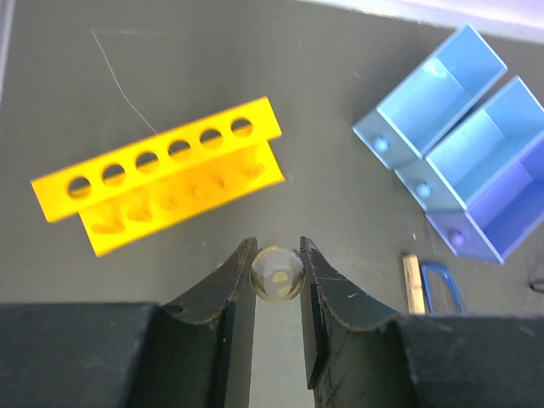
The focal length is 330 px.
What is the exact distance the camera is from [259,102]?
32.9 centimetres

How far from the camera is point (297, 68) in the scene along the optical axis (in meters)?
0.432

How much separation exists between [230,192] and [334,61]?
22.5 centimetres

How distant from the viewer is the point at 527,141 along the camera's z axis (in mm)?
401

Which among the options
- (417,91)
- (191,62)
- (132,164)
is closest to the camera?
(132,164)

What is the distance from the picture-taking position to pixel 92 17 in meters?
0.399

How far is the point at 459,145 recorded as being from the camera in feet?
1.484

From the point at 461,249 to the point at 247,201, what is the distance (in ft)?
0.927

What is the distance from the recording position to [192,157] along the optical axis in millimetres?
315

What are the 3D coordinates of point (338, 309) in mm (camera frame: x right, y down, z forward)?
(14, 23, 72)

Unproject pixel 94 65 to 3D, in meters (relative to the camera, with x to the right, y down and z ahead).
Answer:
(-0.218, -0.168, 0.395)

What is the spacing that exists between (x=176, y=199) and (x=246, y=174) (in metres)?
0.087

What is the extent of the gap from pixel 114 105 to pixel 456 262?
0.482m

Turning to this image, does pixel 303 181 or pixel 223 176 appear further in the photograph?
pixel 303 181

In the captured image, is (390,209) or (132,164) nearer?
(132,164)

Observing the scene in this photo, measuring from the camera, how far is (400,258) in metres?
0.435

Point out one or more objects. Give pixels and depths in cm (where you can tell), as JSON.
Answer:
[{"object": "glass tube", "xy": [277, 274]}, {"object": "yellow rack", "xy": [161, 162], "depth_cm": 31.1}]

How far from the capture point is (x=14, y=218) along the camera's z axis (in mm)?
370
